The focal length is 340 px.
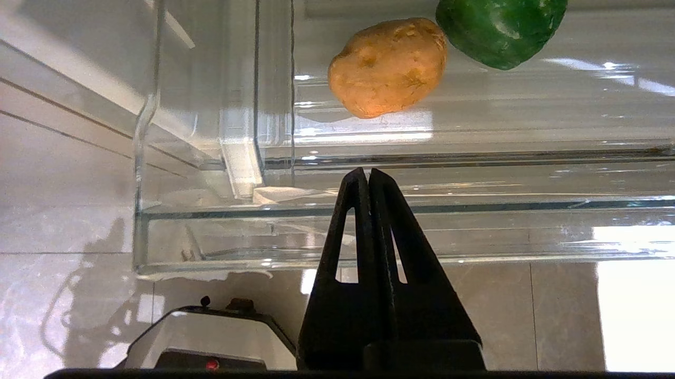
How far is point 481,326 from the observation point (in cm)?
108.8

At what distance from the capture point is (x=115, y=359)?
3.701 ft

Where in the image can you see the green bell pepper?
[501,32]

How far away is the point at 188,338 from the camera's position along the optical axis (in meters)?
0.871

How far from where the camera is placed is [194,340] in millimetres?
870

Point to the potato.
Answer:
(388, 66)

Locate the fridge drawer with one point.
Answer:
(506, 186)
